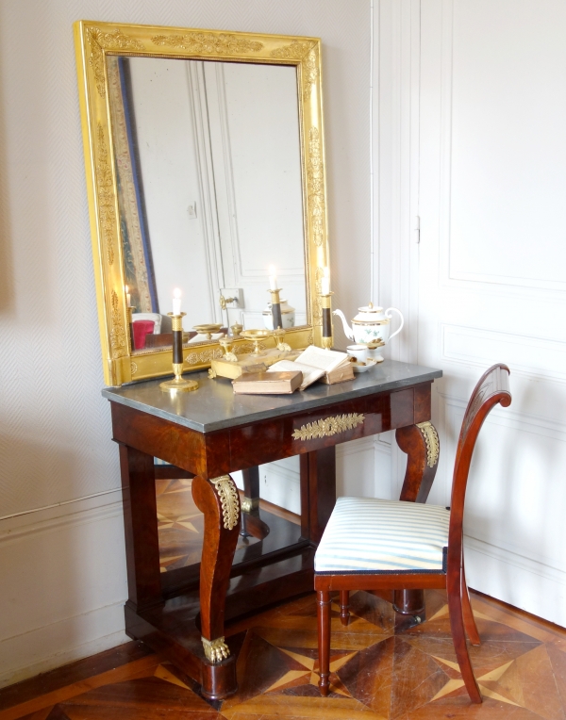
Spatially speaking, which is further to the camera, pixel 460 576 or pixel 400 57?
pixel 400 57

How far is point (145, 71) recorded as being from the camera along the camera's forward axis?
2.28m

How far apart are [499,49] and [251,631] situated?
2.05 metres

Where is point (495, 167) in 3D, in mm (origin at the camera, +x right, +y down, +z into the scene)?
(698, -633, 2504)

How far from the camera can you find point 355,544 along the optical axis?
2084mm

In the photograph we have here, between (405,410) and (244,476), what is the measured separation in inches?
24.6

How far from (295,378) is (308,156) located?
0.89 m

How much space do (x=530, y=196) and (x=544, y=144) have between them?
0.16m

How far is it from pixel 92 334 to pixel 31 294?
0.22 m

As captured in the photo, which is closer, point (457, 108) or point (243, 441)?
point (243, 441)

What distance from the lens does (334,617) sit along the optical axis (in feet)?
8.54

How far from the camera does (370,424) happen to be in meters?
2.37

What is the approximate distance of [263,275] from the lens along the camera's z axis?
2.60 metres

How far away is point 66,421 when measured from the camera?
7.65 ft

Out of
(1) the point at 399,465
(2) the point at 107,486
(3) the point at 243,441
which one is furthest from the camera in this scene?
(1) the point at 399,465

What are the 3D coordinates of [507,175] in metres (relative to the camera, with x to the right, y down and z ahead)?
(0.73, -0.60, 2.47)

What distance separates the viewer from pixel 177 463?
2.10 metres

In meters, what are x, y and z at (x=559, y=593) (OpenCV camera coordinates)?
(0.91, 0.76, 2.50)

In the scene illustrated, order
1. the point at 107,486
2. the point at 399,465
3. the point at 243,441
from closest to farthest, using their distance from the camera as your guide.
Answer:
the point at 243,441 → the point at 107,486 → the point at 399,465

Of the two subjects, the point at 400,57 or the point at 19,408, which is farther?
the point at 400,57

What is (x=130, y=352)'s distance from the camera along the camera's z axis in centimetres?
233

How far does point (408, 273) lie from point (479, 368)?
0.46 m

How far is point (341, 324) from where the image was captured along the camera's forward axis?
117 inches
